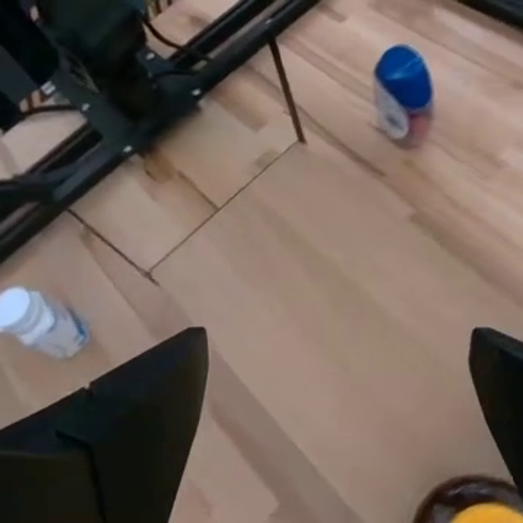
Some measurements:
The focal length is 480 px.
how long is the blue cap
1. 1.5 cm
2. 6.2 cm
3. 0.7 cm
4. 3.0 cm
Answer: 2
